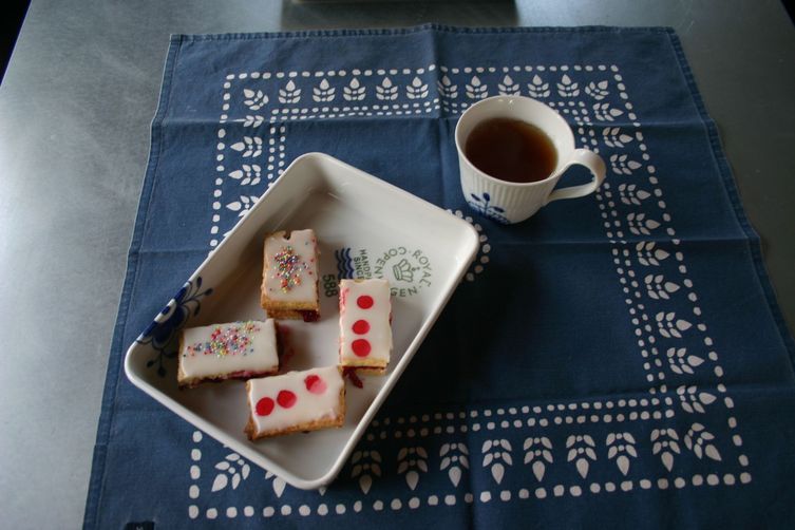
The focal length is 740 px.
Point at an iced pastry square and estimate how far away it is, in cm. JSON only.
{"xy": [227, 352], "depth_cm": 51.1}
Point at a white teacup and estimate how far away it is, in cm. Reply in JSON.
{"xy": [522, 193], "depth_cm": 54.9}
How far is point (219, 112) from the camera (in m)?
0.658
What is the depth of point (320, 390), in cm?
49.9
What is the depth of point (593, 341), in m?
0.562
